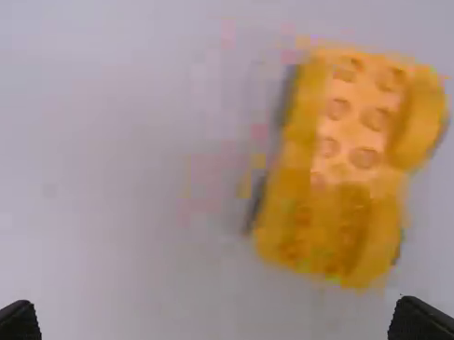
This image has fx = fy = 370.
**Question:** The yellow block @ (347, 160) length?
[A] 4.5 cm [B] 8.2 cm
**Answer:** B

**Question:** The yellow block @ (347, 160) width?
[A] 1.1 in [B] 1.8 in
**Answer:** B

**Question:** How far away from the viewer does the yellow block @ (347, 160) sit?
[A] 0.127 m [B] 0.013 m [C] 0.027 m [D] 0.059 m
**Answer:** A

